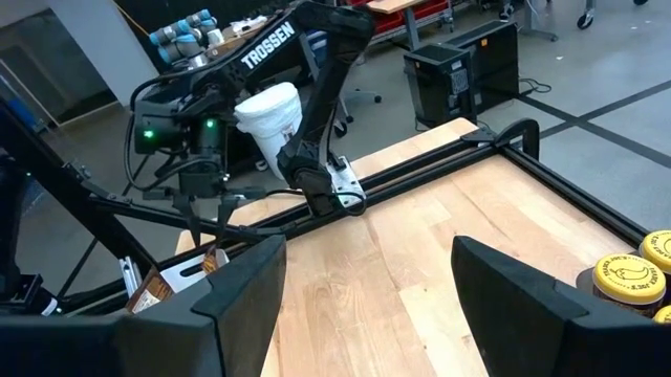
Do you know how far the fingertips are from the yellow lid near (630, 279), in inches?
12.5 inches.
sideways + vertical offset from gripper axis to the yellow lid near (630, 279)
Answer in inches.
Right 9.8 inches / down 4.8 inches.
